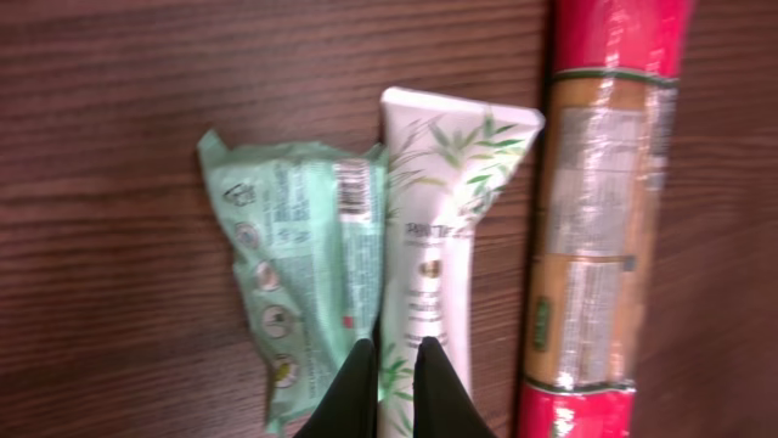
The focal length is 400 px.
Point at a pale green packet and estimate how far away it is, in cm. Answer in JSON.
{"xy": [296, 192], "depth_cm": 16.2}
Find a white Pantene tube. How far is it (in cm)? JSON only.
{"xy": [457, 140], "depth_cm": 18.3}
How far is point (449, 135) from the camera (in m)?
0.18
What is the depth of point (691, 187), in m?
0.30
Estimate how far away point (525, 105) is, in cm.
23.0
